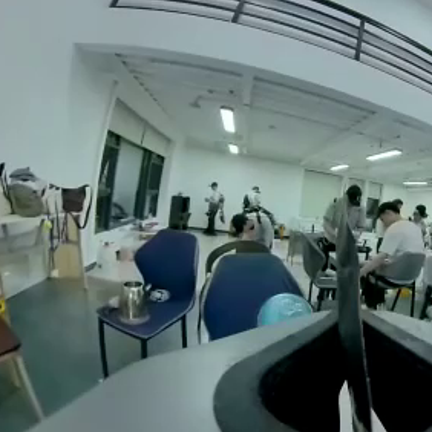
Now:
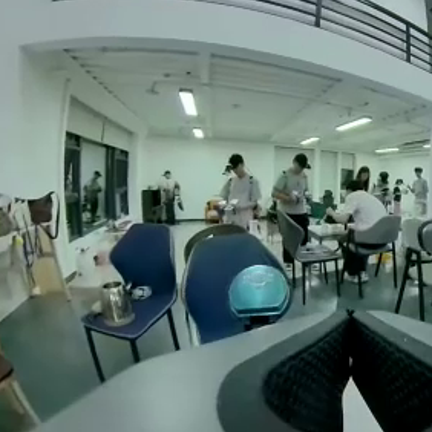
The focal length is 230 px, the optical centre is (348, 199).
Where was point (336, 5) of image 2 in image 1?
[376, 40]
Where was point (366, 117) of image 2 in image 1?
[397, 149]
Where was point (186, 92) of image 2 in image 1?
[226, 110]
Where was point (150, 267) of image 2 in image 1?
[172, 271]
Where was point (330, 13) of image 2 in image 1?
[370, 47]
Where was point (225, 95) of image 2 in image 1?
[263, 116]
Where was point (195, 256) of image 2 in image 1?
[218, 268]
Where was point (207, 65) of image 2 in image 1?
[249, 86]
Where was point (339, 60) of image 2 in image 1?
[375, 93]
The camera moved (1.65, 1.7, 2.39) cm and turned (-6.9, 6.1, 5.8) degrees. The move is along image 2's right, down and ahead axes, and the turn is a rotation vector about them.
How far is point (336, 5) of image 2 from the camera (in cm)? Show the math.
Match in image 1: (376, 40)
Lens distortion: too large to triangulate
Depth ≈ 280.2 cm
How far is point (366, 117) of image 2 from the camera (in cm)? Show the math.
Match in image 1: (397, 149)
Lens distortion: small
Corrected for the turn = (397, 149) rotated by (6.9, -6.1, -5.8) degrees = (366, 117)
Parallax in x = 366 − 366 = 0 px, too small to triangulate
Depth ≈ 504.5 cm
